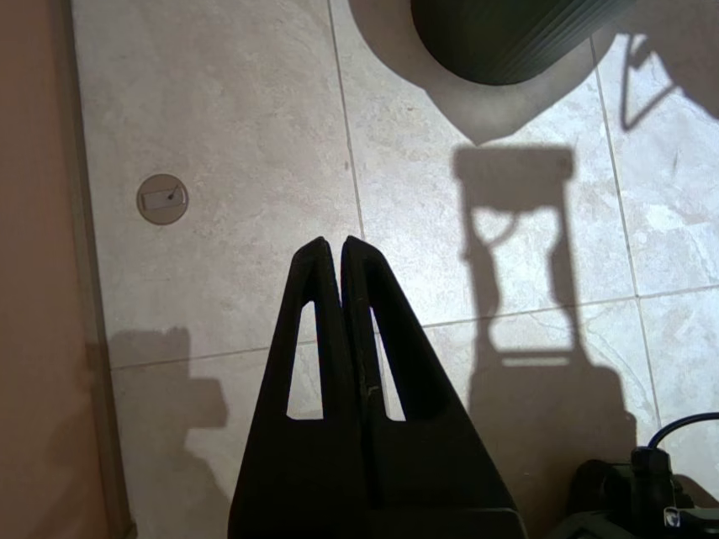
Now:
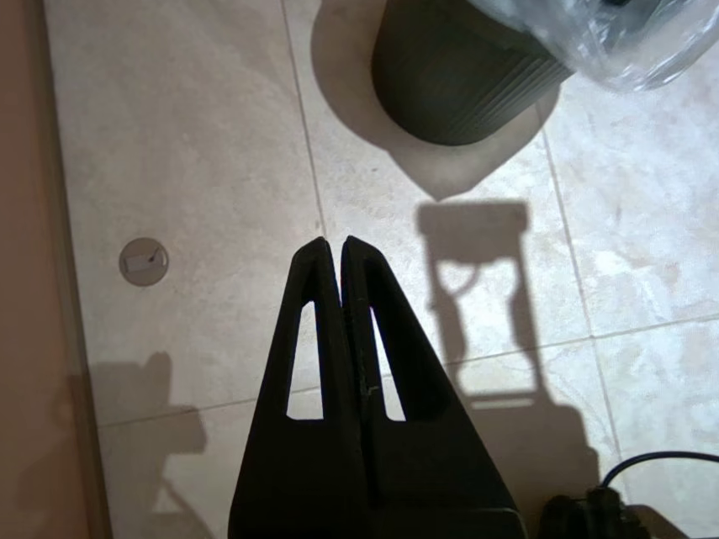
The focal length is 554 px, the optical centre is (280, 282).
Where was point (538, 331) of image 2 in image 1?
[579, 288]
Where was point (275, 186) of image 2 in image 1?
[303, 123]
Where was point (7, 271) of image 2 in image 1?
[16, 194]
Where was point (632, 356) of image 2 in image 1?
[680, 318]
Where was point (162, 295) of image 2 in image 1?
[181, 235]
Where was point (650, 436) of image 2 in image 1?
[693, 404]
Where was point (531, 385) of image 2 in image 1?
[567, 344]
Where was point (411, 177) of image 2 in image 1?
[449, 118]
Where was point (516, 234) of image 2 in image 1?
[560, 183]
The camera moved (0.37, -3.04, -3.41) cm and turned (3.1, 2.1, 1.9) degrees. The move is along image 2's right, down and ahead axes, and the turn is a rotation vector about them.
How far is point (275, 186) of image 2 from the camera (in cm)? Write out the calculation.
In image 1: (303, 123)
Lens distortion: small
Corrected for the turn = (303, 123) rotated by (-3.1, -2.1, -1.9) degrees = (278, 155)
Parallax in y = 155 - 186 = -31 px
Pixels from centre = 155 - 282 = -127 px
Depth = (focal length * move down - pixels from centre * move ahead) / parallax = (554 * (-3.04) - (-127) * (-3.41)) / (-31) = (-1684.16 - 433.07) / (-31) = -2117.23 / (-31) = 68.3 cm
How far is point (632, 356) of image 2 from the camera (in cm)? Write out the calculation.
In image 1: (680, 318)
Lens distortion: too large to triangulate
Estimated depth ~ 67.5 cm
